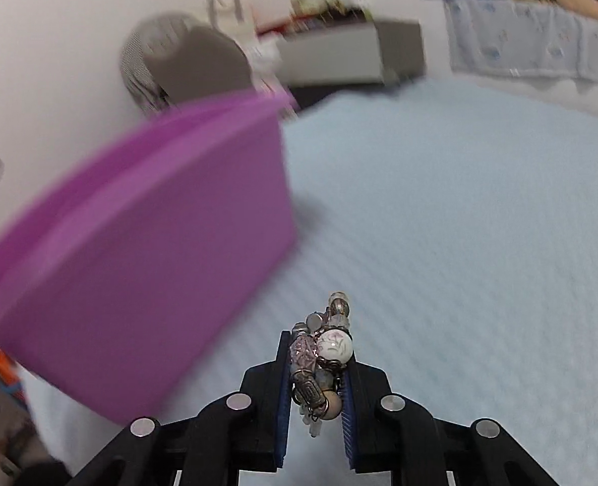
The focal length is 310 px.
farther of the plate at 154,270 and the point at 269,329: Not in the image.
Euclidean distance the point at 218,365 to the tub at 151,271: 12 centimeters.
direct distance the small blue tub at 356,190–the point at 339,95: Not in frame.
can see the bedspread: Yep.
